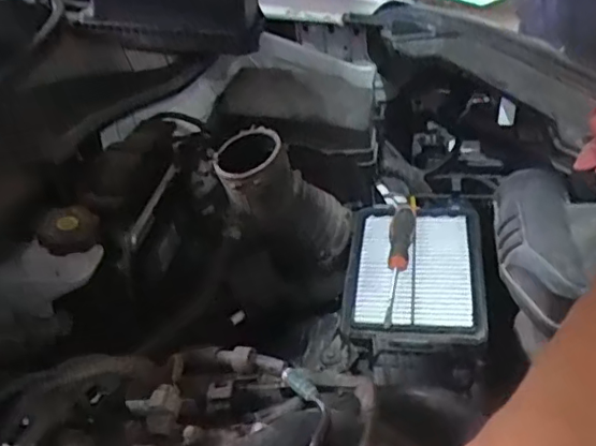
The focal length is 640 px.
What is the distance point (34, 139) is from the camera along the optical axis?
0.733 m

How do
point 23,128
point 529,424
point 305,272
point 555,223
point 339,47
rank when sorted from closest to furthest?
1. point 529,424
2. point 555,223
3. point 23,128
4. point 305,272
5. point 339,47

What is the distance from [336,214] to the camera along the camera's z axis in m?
0.812

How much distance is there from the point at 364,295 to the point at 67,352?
0.374 metres

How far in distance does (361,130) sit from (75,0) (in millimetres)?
597

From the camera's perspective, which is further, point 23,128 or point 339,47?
point 339,47

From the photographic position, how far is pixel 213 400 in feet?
1.787

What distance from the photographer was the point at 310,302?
83.7cm

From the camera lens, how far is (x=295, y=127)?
864mm

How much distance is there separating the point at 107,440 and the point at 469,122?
0.704m

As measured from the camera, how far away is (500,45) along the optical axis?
1.100 m

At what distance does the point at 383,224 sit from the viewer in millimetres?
901

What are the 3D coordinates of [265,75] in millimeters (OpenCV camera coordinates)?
(-48, -220, 953)

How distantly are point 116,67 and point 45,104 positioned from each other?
238 millimetres

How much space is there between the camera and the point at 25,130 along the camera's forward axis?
2.374 ft

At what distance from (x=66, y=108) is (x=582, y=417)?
713 millimetres

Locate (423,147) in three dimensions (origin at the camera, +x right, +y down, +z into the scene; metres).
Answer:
(0.201, -0.121, 1.021)

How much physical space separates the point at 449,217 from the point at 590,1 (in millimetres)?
374

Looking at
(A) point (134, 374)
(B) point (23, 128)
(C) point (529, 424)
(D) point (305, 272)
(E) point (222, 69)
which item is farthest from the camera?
(E) point (222, 69)

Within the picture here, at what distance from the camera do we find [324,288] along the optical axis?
2.739 feet

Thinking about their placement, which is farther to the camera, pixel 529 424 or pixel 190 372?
pixel 190 372

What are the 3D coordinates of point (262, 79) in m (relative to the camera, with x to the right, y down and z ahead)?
(-0.052, -0.210, 0.936)

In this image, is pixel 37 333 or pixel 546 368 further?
pixel 37 333
